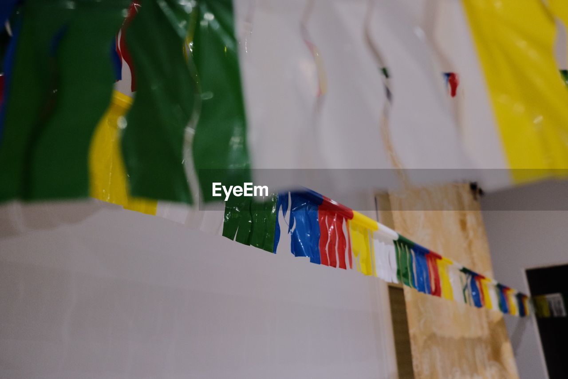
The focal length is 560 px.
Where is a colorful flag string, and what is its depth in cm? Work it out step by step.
Location: (363, 249)
Endpoints: (227, 203), (543, 312)
Apparent size = sqrt((543 - 227)^2 + (312 - 203)^2) = 334 px
Physical size: about 220.0 cm
Distance from the camera = focal length * physical size / apparent size = 560 * 220.0 / 334 = 368.9 cm
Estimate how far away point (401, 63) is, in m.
2.16
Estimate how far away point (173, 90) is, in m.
2.00
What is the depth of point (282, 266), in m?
4.84
